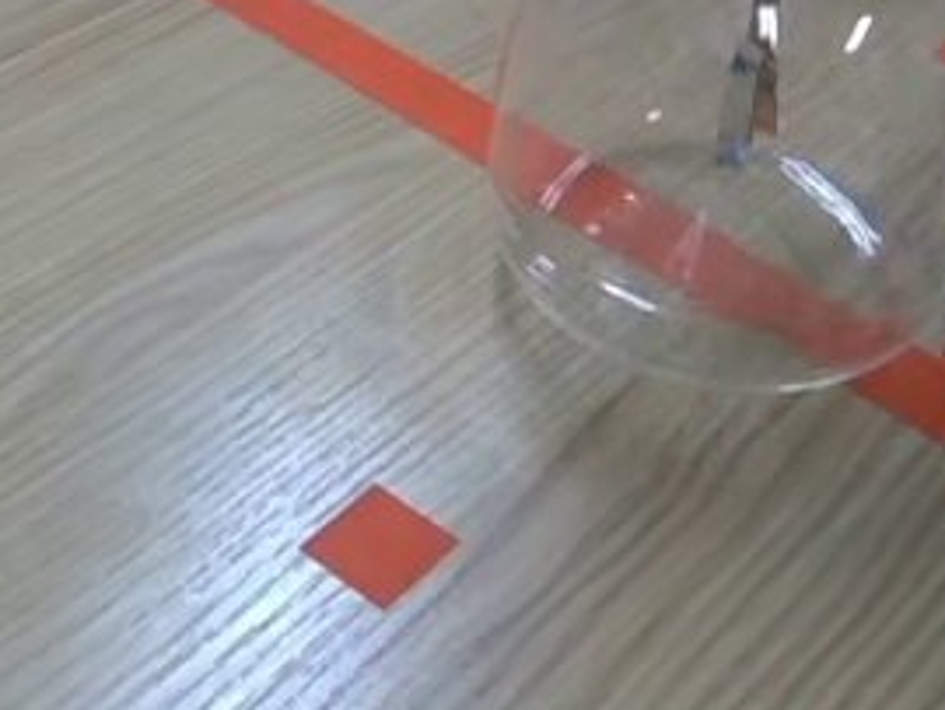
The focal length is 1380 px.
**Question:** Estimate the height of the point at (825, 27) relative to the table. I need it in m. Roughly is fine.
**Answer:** ~0.08 m

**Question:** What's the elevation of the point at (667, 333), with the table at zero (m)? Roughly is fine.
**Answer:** ~0.02 m

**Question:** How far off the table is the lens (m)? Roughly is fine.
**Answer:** ~0.20 m

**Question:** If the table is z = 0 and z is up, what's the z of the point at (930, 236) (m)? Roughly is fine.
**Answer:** ~0.04 m

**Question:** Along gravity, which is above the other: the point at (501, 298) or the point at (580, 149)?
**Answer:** The point at (580, 149)

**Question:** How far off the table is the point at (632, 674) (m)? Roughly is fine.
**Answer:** ~0.00 m

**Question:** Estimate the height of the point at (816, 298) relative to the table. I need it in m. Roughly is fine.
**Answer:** ~0.03 m

